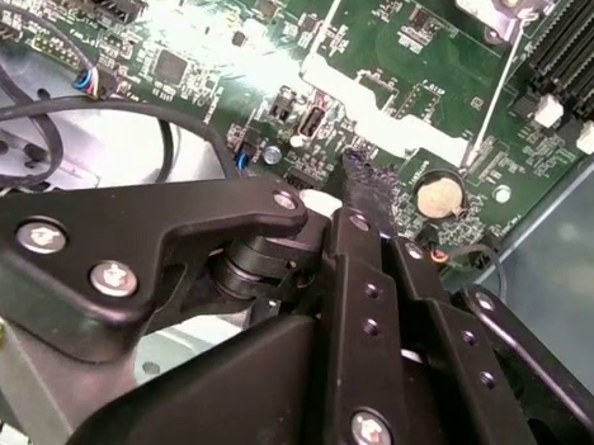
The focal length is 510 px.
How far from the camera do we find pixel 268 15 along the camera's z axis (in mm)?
186

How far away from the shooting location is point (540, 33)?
7.01 inches

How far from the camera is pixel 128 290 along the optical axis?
7.1cm

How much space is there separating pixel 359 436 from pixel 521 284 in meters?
0.17

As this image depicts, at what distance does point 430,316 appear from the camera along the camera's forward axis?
0.318 ft

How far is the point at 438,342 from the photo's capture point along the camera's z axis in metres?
0.09

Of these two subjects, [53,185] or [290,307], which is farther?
[53,185]

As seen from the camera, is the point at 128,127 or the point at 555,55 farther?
the point at 128,127

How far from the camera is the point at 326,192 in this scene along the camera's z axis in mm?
161

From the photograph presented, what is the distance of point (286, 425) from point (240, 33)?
0.16 meters

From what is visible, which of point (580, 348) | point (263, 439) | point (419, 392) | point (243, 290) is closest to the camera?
point (263, 439)

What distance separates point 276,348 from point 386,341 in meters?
0.02

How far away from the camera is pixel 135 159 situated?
0.787 ft

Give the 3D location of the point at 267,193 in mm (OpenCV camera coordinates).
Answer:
(-7, -7, 114)

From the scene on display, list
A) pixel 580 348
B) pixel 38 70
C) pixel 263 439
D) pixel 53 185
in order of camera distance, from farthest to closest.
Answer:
1. pixel 53 185
2. pixel 38 70
3. pixel 580 348
4. pixel 263 439

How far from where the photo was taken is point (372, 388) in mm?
69

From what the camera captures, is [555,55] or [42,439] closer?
[42,439]

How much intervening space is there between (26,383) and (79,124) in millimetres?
190

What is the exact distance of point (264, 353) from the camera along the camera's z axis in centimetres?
7.6

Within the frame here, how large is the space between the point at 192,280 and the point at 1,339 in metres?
0.04

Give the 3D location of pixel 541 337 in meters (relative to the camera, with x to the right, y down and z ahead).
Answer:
(0.091, 0.043, 0.183)

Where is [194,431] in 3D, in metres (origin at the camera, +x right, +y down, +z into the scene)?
(-0.012, 0.025, 0.060)
